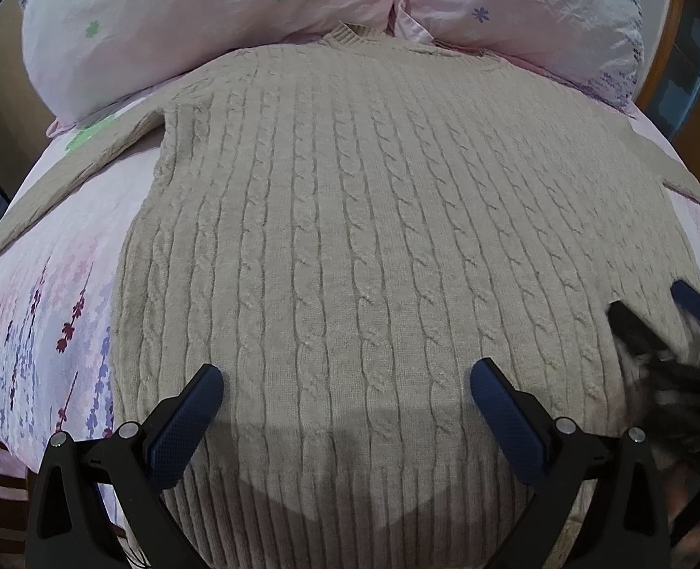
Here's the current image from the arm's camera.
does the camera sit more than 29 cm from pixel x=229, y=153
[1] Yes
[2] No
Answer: 2
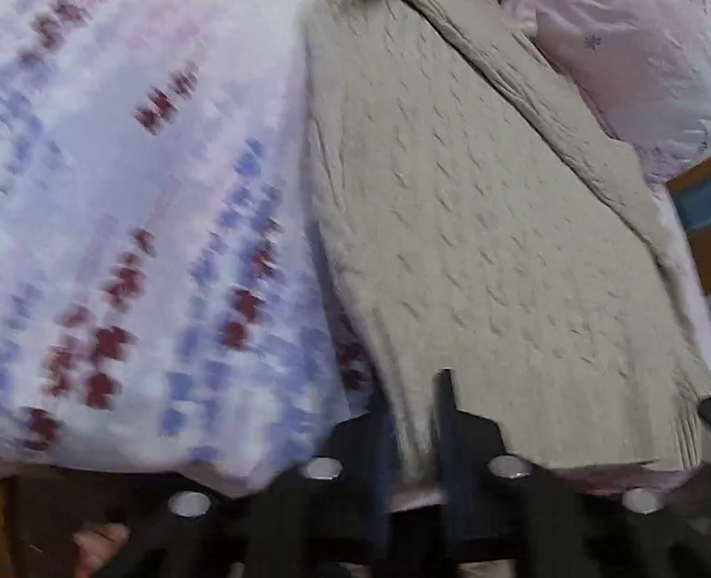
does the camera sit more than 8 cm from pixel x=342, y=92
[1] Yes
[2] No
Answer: 1
